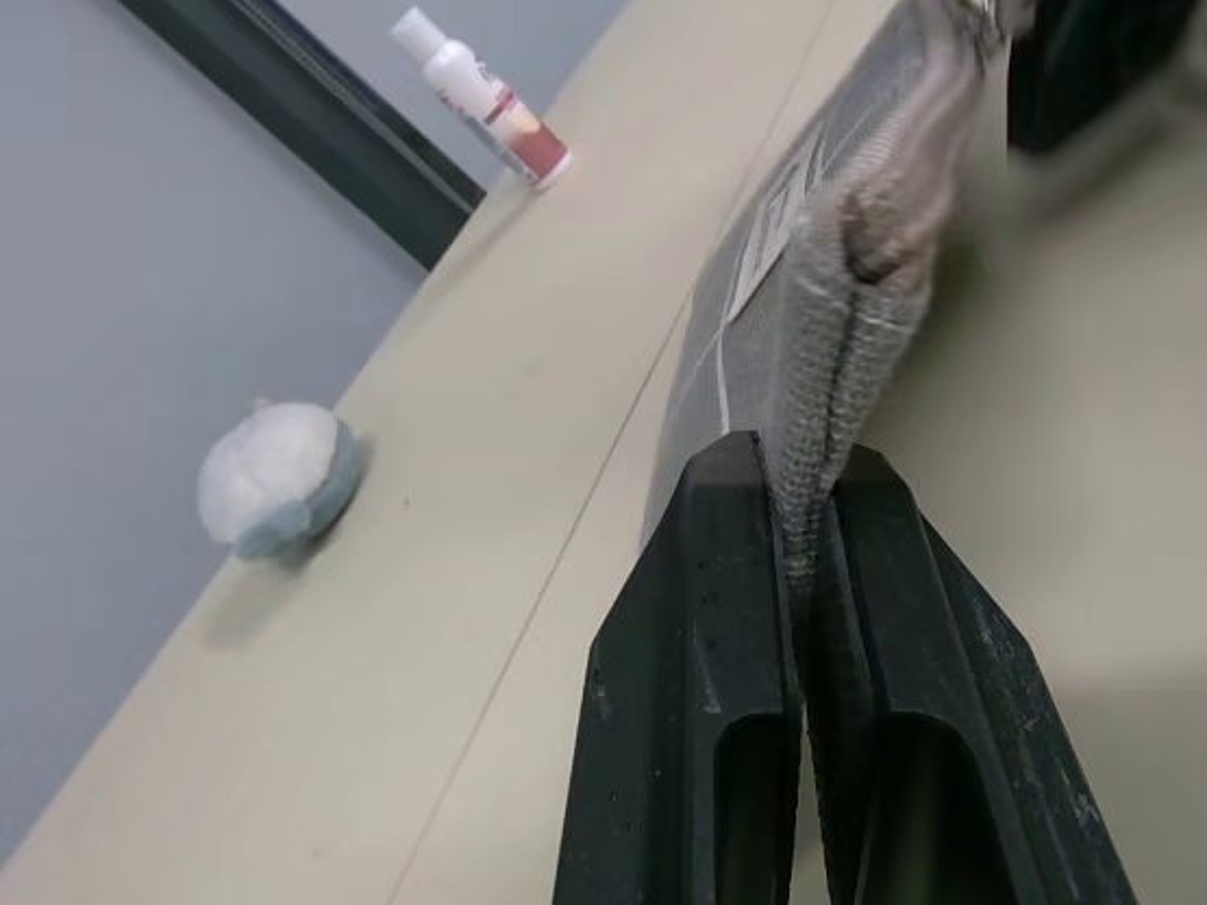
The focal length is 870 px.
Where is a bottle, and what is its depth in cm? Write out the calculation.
Pixel: (483, 94)
Endpoints: (460, 116), (497, 79)
Size in the image = sqrt((497 - 460)**2 + (116 - 79)**2) = 52 px
Physical size ~ 3.4 cm
Depth = focal length * physical size / size in the image = 870 * 3.4 / 52 = 56.9 cm
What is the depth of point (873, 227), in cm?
7.2
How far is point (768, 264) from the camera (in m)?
0.138
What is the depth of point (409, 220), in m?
0.958
